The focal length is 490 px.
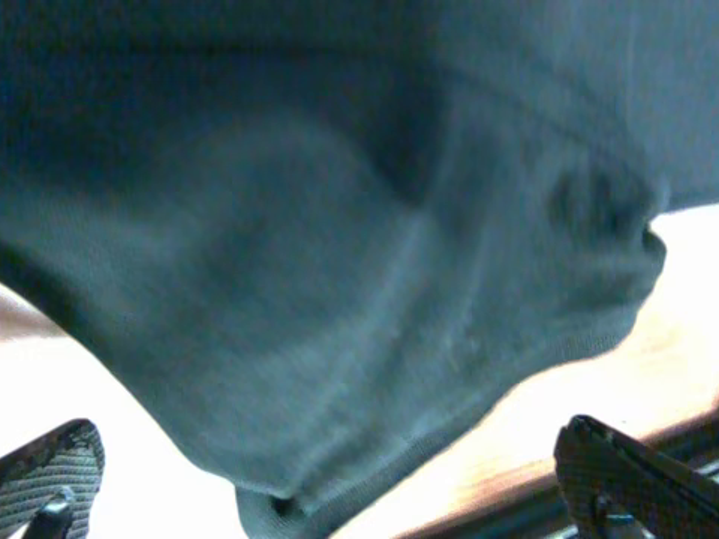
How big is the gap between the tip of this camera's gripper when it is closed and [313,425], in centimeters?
5.7

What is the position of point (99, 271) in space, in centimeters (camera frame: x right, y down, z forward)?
(-5.8, 0.0, 10.4)

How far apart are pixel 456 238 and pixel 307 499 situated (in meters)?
0.098

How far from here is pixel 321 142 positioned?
0.114 metres

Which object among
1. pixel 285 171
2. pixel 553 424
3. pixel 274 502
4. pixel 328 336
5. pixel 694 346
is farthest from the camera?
pixel 694 346

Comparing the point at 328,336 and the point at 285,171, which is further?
the point at 328,336

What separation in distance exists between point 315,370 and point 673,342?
17.4 centimetres

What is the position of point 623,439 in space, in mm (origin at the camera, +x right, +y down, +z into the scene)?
(45, 29, 86)

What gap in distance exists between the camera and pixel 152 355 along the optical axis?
0.117 m

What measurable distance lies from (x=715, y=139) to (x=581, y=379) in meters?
0.100

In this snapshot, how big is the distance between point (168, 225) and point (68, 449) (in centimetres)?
4.9

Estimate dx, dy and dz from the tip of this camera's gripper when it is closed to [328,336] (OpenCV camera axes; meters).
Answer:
(-0.002, -0.015, 0.040)

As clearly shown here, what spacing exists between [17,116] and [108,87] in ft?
0.056

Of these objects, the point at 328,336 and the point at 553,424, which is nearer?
the point at 328,336

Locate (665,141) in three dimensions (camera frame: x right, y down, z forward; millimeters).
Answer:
(100, -42, 164)

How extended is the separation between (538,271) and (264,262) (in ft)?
0.304

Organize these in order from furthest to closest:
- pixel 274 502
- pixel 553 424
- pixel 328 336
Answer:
pixel 553 424, pixel 274 502, pixel 328 336

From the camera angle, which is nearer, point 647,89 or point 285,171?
point 285,171

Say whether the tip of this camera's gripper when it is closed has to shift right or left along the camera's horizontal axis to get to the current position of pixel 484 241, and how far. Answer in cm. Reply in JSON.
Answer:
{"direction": "right", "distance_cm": 4.4}

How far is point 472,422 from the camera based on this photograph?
0.602 ft

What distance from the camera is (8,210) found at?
0.090 meters

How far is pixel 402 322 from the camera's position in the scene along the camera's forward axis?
0.148 m

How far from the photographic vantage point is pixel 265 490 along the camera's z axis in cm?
14.9

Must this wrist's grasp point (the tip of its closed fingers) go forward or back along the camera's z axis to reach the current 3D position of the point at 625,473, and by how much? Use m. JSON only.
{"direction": "back", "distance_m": 0.018}

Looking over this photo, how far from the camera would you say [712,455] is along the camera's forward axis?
0.265m

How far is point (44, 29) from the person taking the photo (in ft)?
0.271

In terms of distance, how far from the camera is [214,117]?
10.0cm
